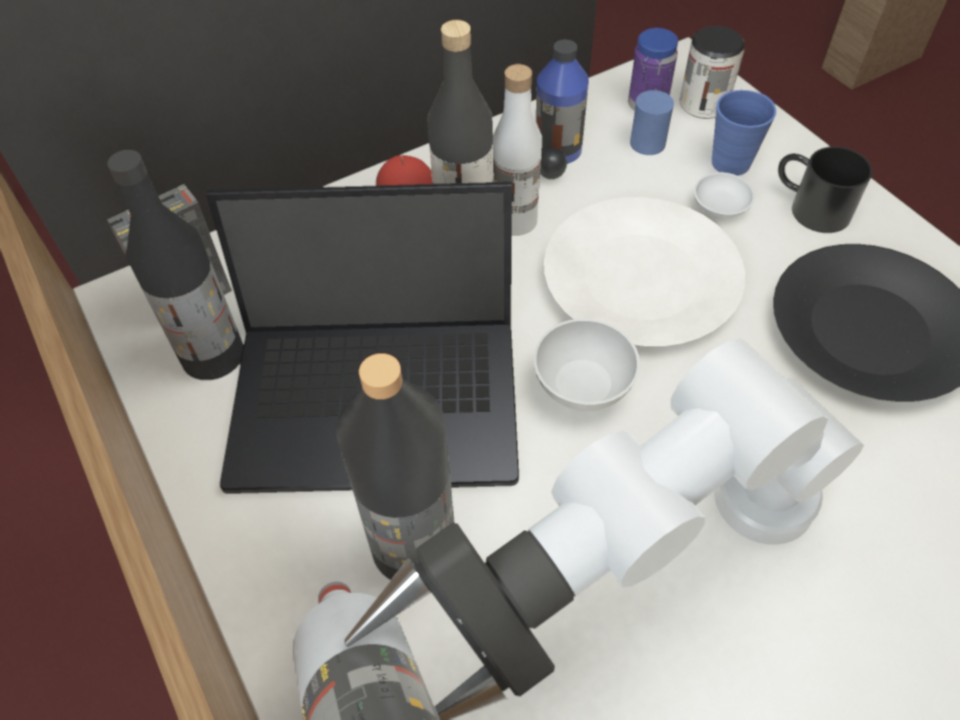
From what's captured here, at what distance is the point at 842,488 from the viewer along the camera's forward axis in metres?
0.914

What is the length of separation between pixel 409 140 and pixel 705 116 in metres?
0.561

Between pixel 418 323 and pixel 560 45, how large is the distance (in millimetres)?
408

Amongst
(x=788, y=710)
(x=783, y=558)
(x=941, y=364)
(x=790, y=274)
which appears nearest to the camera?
(x=788, y=710)

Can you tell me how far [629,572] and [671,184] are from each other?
71.8 centimetres

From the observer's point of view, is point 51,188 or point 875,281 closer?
point 875,281

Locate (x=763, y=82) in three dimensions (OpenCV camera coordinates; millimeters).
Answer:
(849, -831, 2577)

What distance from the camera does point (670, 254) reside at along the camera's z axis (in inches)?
43.69

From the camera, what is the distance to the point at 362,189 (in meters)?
0.902

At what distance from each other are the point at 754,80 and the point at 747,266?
5.635ft

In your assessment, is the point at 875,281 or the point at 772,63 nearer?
the point at 875,281

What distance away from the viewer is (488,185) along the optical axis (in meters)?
0.901

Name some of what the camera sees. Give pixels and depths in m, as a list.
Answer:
- bowl (586,364): 1.010 m
- bottle (562,101): 1.131 m

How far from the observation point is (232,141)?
1380mm

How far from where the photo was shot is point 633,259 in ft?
3.628

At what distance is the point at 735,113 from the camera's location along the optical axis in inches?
46.64

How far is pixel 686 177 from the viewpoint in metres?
1.200

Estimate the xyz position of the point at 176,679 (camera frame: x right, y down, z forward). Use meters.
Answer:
(-0.208, 0.219, 0.590)
